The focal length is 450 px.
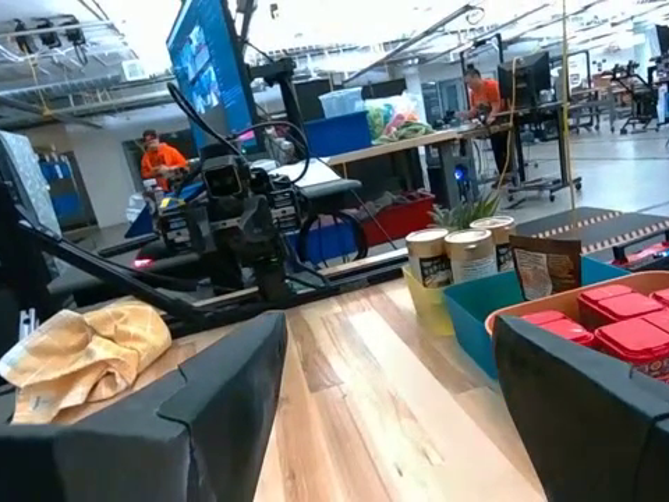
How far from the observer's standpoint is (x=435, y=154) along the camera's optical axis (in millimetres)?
3135

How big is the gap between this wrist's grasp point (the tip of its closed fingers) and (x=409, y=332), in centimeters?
48.4

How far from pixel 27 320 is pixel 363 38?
4.584m

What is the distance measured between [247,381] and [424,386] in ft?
1.349

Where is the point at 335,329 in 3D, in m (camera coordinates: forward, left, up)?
(0.619, -0.001, -0.108)

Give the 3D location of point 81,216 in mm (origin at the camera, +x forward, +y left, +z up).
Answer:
(4653, 2581, 348)

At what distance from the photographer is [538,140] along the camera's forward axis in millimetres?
4952

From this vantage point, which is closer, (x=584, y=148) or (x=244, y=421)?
(x=244, y=421)

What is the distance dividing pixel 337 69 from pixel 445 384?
4698 mm

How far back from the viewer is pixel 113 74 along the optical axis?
4758 mm

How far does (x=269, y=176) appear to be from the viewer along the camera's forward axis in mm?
625

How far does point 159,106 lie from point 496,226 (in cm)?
488.0

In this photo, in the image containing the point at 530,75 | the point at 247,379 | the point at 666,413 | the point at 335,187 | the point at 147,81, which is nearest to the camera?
the point at 666,413

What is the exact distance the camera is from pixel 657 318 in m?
0.341

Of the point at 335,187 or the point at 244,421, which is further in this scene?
the point at 335,187

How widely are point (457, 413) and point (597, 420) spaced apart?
370 millimetres

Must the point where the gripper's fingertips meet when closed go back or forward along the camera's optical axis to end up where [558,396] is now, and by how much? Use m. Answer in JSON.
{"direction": "back", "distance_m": 0.030}

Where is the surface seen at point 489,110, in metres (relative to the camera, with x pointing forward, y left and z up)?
(3.975, -1.381, 1.242)

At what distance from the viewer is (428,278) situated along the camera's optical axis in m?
0.592

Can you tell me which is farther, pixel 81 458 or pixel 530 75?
pixel 530 75

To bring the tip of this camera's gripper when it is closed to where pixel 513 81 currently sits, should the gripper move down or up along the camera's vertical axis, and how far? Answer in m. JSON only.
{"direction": "up", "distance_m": 1.527}

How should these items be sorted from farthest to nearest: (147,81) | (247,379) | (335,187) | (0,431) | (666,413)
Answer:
(147,81) → (335,187) → (247,379) → (666,413) → (0,431)

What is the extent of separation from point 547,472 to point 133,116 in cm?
533.7

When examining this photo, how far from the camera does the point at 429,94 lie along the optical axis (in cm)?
482.1

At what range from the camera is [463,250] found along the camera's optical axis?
55.3 centimetres

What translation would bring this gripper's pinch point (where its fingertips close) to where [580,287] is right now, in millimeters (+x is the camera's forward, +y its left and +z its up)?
(327, -228, -17)

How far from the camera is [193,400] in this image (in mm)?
64
